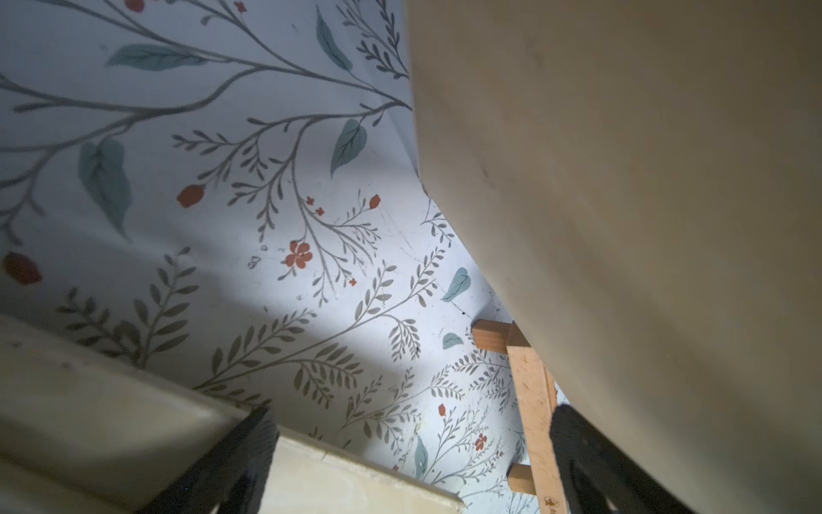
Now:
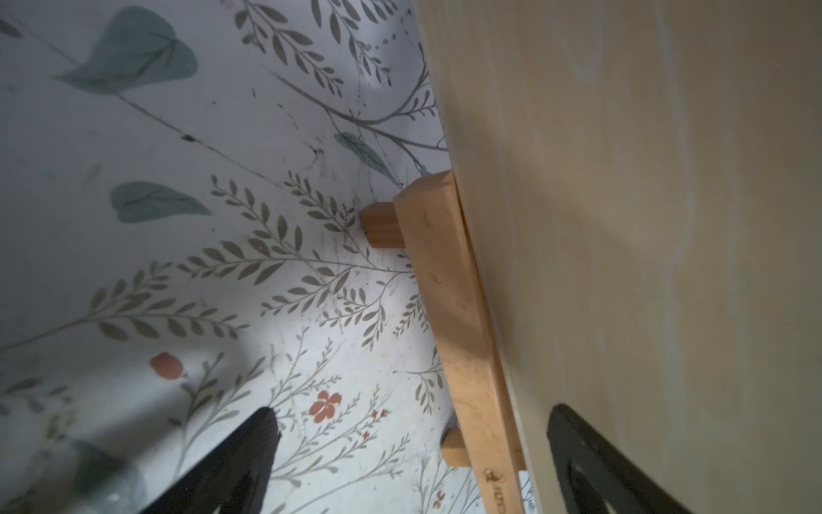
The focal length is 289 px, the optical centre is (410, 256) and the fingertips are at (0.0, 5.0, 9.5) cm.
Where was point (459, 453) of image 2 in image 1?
[523, 483]
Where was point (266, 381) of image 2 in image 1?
[465, 423]
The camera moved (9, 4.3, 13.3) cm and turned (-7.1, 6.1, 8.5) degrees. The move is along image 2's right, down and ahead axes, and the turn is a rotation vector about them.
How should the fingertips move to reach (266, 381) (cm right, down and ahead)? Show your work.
Match in image 1: (465, 423)
Lens distortion: small
Without the rotation = (465, 423) rotated by (7.1, -6.1, -8.5) degrees = (451, 369)
Parallax in x = 451 - 266 = 185 px
Pixels from centre = 451 - 410 = 41 px
Depth = (focal length * move right - pixels from centre * move ahead) / parallax = (289 * 9 - 41 * 13.3) / 185 = (2601 - 545.3) / 185 = 2055.7 / 185 = 11.1 cm
Right of the camera ≈ -5.5 cm
Down from the camera ≈ 4.5 cm
From the fingertips = (right, down, depth) - fingertips = (-5.5, 4.5, 11.1) - (0.0, 5.0, 9.5) = (-5.5, -0.5, 1.6) cm
Between the fingers? no
